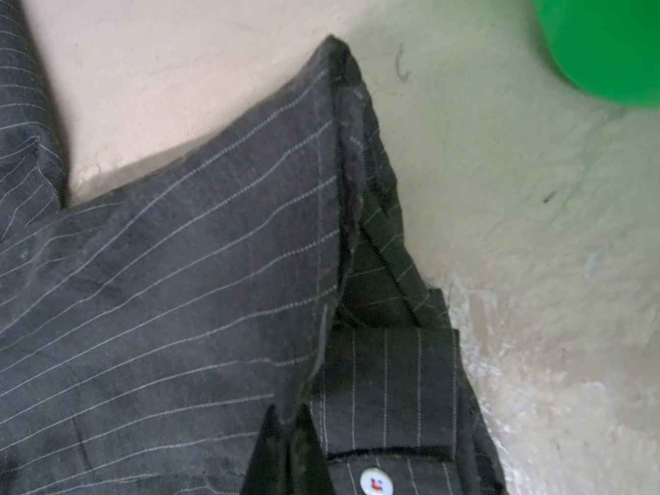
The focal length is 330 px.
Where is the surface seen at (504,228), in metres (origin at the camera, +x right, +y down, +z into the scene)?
(0.068, -0.007, 0.142)

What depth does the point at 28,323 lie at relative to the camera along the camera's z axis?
15.3 cm

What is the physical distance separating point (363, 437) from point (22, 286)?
0.177 meters

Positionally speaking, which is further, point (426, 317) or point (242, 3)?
point (242, 3)

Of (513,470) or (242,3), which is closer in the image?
(513,470)

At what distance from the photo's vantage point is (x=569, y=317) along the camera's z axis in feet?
0.453

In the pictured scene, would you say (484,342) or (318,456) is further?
(484,342)

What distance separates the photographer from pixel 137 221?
0.140 meters

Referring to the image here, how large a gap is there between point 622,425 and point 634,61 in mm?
115

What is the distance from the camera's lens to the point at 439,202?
0.145 meters

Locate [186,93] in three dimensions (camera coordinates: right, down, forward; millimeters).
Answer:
(-75, -75, 163)

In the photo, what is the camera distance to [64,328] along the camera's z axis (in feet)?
0.521

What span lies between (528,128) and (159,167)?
16.8 cm

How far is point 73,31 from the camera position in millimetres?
175

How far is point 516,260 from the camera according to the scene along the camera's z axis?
14.1 cm

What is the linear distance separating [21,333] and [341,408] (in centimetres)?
17.3

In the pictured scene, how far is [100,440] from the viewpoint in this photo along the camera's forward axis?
161 millimetres

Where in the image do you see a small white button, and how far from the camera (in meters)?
(376, 484), 0.110 meters
